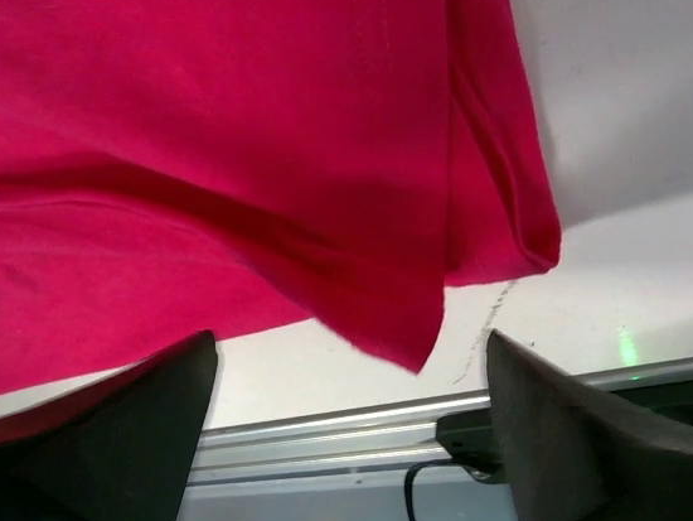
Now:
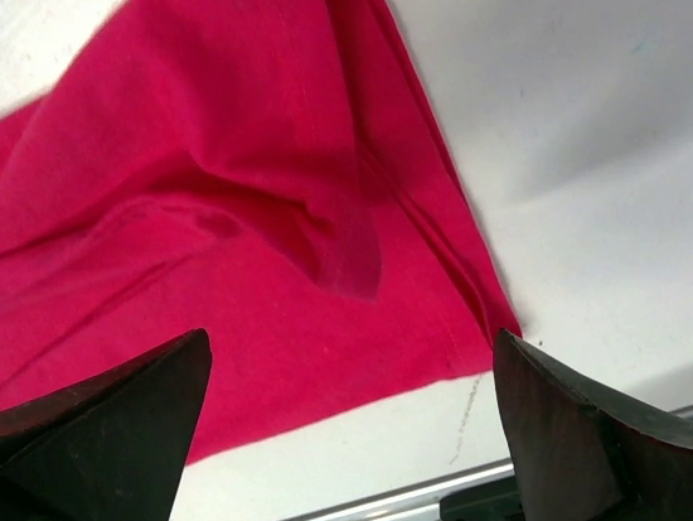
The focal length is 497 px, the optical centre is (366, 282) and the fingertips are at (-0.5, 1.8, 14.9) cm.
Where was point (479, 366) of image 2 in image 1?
[509, 274]
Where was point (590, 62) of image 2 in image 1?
out of view
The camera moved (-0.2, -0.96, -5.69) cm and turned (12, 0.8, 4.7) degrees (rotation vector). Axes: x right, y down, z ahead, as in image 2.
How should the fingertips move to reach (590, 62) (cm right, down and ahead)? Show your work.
In image 1: out of view, so can't triangulate
Depth ≈ 15.3 cm
Right of the camera ≈ 7.0 cm
Down from the camera ≈ -6.9 cm
From the fingertips = (right, down, depth) - fingertips = (7.0, -6.9, 15.3) - (-0.5, 1.8, 14.9) = (7.5, -8.7, 0.4) cm
Would closing now pinch that exact spot? no
